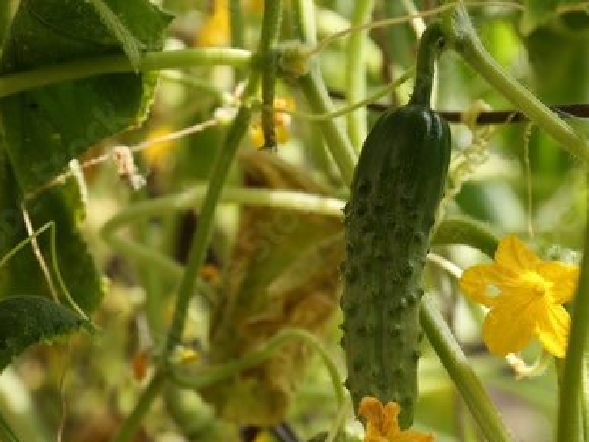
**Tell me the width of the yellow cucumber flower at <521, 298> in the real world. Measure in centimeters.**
3.7 cm.

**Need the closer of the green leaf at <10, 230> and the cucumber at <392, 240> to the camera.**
The cucumber.

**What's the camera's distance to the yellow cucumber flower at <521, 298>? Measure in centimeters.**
56.0 cm.

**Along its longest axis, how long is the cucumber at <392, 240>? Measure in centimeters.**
11.7 cm.

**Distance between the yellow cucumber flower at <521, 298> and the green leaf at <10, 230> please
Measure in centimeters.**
21.7 cm.

